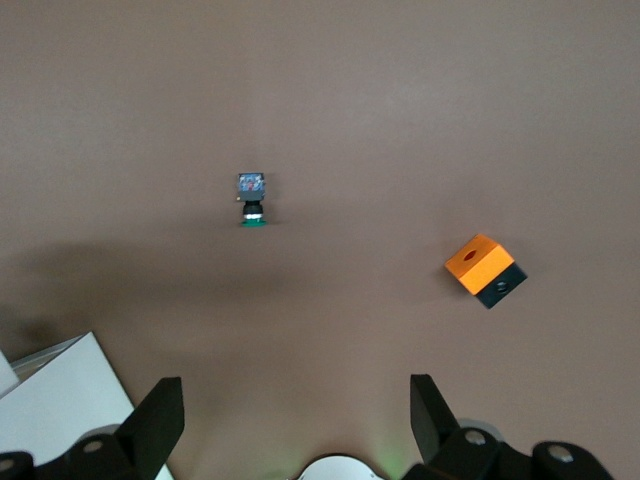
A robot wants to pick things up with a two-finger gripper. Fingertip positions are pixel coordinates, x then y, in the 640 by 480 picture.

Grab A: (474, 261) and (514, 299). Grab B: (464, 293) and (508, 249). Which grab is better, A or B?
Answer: B

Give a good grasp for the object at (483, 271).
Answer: [[462, 292], [510, 250]]

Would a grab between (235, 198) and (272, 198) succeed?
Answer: Yes

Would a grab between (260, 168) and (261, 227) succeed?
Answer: Yes

